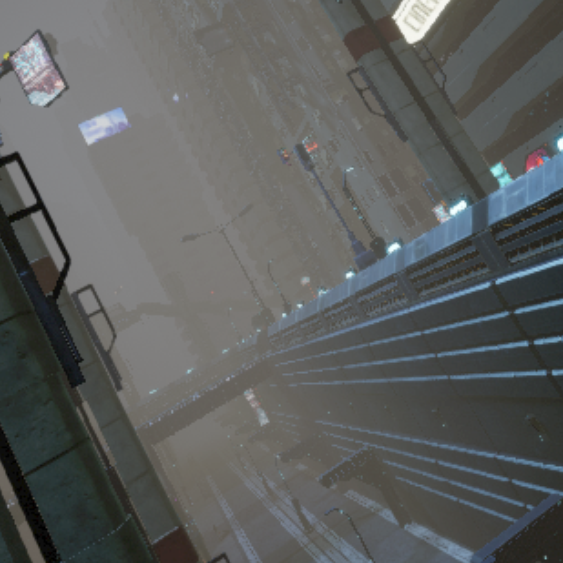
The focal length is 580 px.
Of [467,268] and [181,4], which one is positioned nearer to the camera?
[467,268]

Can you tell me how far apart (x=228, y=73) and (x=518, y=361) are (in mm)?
56983

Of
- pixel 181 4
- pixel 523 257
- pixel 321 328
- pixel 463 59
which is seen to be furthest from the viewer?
pixel 181 4

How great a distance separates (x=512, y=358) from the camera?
17963 millimetres

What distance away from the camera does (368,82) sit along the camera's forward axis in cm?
2181

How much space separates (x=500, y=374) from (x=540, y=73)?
589 inches

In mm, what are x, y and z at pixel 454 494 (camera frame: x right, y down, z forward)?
(7832, 9473, 28150)

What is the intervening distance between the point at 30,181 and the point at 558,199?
1167 centimetres

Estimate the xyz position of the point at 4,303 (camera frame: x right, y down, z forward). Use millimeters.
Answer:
(-3617, 242, 7531)

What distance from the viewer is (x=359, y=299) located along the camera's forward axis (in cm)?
2783

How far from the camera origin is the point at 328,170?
187 feet

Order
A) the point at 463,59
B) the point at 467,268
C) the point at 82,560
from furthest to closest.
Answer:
the point at 463,59 > the point at 467,268 > the point at 82,560

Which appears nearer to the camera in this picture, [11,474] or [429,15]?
[11,474]

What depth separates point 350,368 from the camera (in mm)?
32656

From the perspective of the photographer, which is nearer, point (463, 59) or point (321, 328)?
point (463, 59)

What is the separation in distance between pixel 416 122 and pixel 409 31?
510 inches

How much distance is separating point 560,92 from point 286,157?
13299 mm

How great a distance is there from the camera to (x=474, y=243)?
686 inches

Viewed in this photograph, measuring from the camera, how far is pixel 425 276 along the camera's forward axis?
21539 mm

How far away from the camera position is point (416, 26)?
101 ft

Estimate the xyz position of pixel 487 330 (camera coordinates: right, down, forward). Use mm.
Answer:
(6291, 1371, 18438)

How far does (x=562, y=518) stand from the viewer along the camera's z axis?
63.1ft

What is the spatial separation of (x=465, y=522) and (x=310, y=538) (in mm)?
16660
